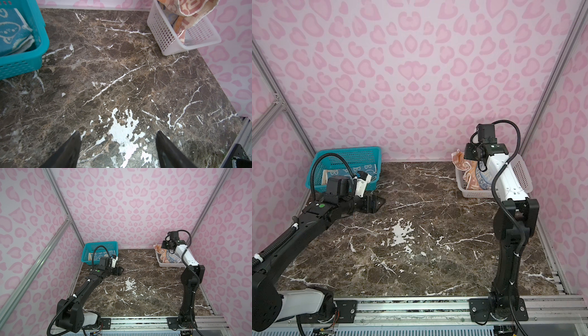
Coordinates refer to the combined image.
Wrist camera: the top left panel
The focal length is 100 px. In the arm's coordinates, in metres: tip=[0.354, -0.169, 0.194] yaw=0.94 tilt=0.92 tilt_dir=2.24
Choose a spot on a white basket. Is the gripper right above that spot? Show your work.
White basket: at (170, 37)
Spot straight below the gripper: (92, 130)
Error right in the image ~ 0.261 m
Error up in the image ~ 0.304 m
Image right, in the arm's axes = (cos(yaw), sin(yaw)) = (cos(0.94), sin(0.94)) = (0.590, 0.808)
Image up, in the arm's axes = (-sin(yaw), cos(yaw)) = (-0.808, 0.590)
Move = error right * image right + error up * image up = 0.261 * (0.590, 0.808) + 0.304 * (-0.808, 0.590) = (-0.092, 0.390) m
Target = tip + move = (0.354, -0.169) + (-0.092, 0.390) = (0.262, 0.221) m
Distance to move = sqrt((-0.092)**2 + 0.390**2) = 0.401 m
Lined up (within 0.02 m)? 0.401 >= 0.02, so no
